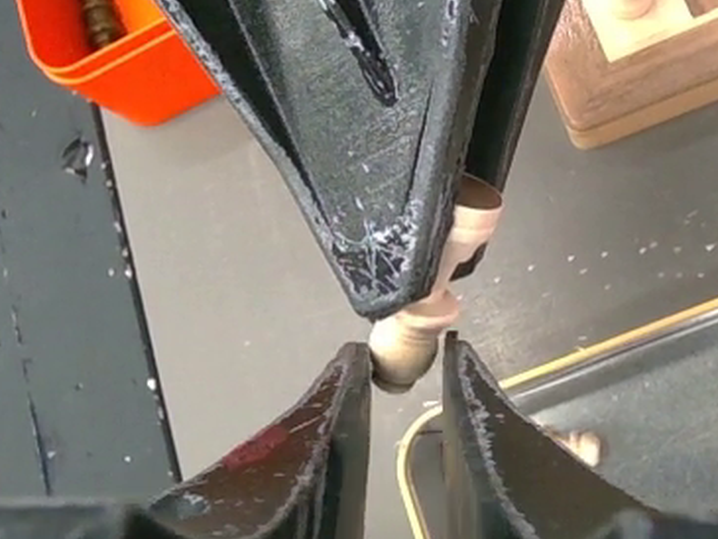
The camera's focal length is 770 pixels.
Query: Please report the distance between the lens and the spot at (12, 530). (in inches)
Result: 1.4in.
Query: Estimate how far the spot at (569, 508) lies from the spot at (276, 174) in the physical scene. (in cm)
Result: 28.6cm.
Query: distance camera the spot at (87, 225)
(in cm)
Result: 37.6cm.
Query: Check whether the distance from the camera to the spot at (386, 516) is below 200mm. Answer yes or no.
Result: No.
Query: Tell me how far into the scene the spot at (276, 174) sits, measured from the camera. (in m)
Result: 0.346m.
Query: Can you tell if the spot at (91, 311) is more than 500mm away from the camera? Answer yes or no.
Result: No.
